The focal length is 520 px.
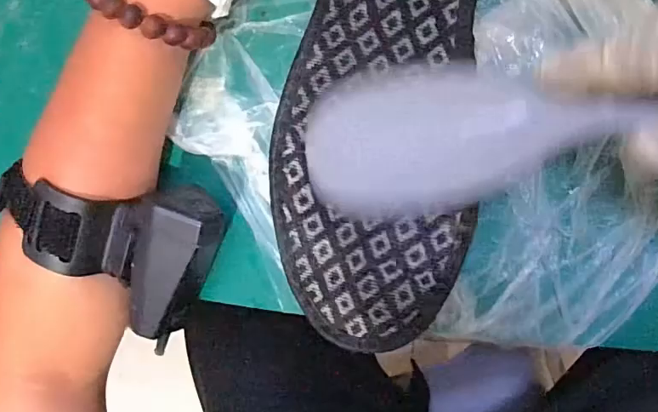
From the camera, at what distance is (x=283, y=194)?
22.7 cm

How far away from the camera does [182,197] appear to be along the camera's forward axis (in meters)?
0.215

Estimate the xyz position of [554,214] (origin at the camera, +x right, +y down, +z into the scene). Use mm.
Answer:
(95, 3, 206)

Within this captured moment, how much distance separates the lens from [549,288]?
0.210 metres

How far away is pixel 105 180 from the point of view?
0.207m

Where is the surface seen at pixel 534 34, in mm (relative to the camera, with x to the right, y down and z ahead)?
(85, -74, 200)

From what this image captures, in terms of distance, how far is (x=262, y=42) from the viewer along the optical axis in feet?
0.760

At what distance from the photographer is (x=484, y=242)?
0.214 metres

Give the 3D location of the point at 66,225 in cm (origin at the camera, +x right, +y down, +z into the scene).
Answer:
(-11.1, 0.6, 20.0)

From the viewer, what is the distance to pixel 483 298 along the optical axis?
217mm

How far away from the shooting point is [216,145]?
0.789ft

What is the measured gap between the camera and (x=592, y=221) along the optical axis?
0.203m
